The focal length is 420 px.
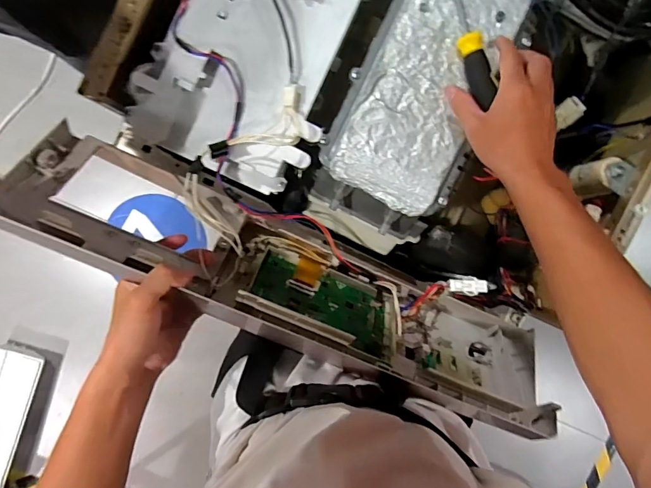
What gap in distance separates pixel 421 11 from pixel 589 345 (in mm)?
354

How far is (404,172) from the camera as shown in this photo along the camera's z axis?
0.447m

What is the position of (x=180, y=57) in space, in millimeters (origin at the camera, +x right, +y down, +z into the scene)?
(-143, -185, 422)

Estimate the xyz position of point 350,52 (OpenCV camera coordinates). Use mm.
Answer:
(31, -226, 492)

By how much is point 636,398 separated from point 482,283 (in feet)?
0.793

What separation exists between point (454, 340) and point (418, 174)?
21.0 cm

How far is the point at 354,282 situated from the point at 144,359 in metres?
0.236

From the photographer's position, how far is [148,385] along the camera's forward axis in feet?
1.223

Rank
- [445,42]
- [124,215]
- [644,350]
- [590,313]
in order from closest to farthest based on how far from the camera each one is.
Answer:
1. [644,350]
2. [590,313]
3. [445,42]
4. [124,215]

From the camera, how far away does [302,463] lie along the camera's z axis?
0.250 m

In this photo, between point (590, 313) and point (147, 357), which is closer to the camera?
point (590, 313)

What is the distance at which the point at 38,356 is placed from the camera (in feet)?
3.858

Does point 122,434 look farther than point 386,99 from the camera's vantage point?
No

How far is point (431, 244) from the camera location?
21.95 inches

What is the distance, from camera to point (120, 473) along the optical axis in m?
0.346

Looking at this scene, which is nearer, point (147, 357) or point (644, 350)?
point (644, 350)

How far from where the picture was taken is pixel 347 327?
0.448 m

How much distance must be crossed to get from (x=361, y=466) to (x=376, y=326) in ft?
0.673

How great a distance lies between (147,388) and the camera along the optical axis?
14.60 inches

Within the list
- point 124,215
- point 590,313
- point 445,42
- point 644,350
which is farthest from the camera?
point 124,215

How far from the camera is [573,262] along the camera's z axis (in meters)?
0.301

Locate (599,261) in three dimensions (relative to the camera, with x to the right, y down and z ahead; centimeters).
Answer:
(19.8, 1.2, 29.3)

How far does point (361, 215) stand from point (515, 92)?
0.710 feet
